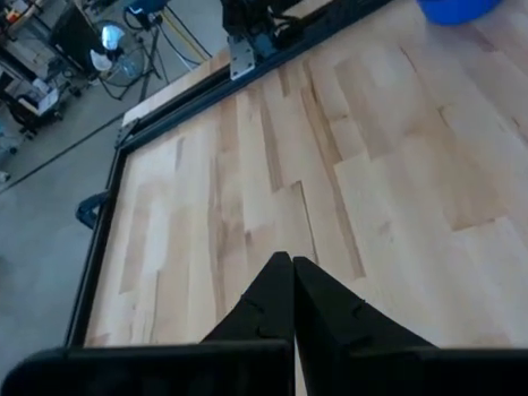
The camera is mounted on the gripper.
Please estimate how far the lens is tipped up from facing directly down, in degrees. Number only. 47
